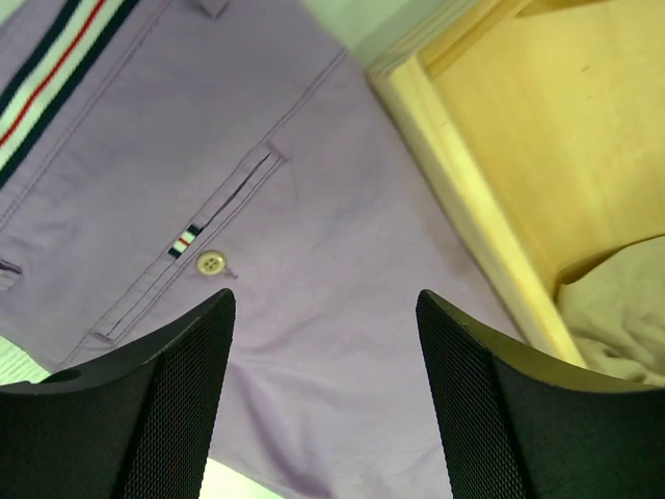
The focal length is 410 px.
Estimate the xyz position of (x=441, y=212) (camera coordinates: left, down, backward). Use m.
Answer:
(-0.066, -0.024, -0.250)

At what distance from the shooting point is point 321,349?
0.859 feet

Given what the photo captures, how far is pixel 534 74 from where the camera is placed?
0.824ft

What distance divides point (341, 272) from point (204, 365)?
13.5 centimetres

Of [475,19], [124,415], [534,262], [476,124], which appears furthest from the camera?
[534,262]

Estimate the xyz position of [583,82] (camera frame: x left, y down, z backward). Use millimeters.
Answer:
(-162, -110, -262)

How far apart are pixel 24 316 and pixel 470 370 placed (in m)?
0.213

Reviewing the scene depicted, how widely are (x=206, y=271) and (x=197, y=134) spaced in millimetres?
72

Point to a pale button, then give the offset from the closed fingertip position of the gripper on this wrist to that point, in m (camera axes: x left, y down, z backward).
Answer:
(211, 263), offset (0.062, -0.012, -0.070)

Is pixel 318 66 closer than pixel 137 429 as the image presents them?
No

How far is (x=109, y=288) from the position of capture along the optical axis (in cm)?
20.6

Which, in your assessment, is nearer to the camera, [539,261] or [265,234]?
[265,234]

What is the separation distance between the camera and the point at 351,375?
276 mm

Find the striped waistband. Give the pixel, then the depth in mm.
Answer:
(52, 52), 171 mm

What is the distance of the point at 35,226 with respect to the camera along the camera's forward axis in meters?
0.187

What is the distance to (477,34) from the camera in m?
0.183

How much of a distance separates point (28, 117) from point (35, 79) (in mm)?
17

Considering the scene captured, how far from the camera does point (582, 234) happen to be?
0.309 metres

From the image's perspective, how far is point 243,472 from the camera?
0.294 meters
